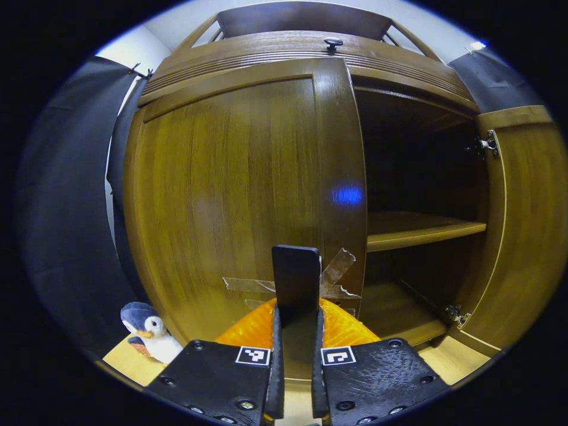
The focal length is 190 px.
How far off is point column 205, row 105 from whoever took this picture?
15.5 cm
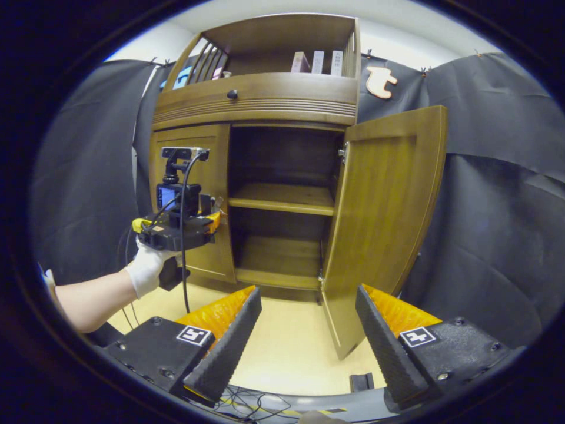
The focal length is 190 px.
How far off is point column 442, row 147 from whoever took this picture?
11.1 cm
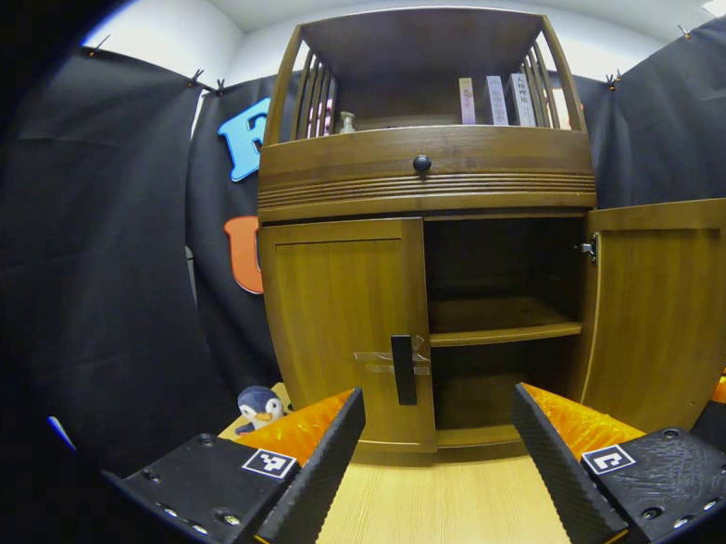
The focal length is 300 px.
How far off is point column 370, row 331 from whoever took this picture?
44.0 cm
